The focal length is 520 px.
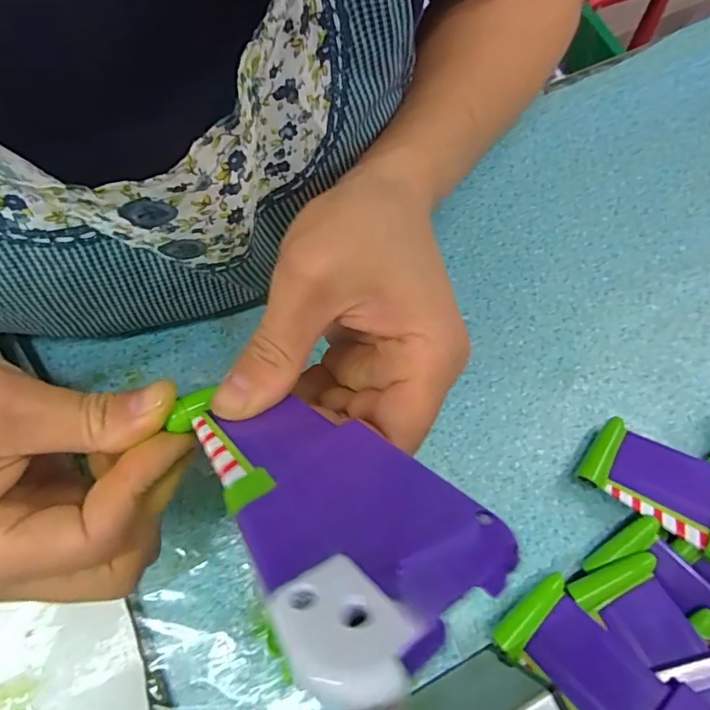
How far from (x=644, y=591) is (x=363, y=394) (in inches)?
5.74

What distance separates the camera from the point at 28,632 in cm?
22.8

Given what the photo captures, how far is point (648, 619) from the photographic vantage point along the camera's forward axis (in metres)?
0.210

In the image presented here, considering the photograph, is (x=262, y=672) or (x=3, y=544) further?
(x=262, y=672)

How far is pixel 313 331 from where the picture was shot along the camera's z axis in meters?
0.171

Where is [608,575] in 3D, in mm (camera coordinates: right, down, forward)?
(108, 94, 225)

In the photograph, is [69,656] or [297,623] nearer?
[297,623]

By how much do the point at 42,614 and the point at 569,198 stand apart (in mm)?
351

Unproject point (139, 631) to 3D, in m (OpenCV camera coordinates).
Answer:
(-0.091, 0.117, 0.227)

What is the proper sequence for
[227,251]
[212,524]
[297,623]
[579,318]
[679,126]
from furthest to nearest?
1. [679,126]
2. [579,318]
3. [212,524]
4. [227,251]
5. [297,623]

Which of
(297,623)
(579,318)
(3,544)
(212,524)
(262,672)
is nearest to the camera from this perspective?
(297,623)

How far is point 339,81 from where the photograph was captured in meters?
0.187

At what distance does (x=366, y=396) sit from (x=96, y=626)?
158 millimetres

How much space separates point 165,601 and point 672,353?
0.282 meters

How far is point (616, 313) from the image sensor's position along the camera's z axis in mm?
289

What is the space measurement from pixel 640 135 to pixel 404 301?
0.897ft

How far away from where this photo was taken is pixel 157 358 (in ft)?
0.900

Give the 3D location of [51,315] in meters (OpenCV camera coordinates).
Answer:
(-0.153, -0.020, 0.263)

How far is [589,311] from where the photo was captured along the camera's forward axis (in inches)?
11.40

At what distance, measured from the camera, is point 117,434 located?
0.554 ft

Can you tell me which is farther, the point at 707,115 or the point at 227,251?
the point at 707,115

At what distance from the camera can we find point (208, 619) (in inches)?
9.15
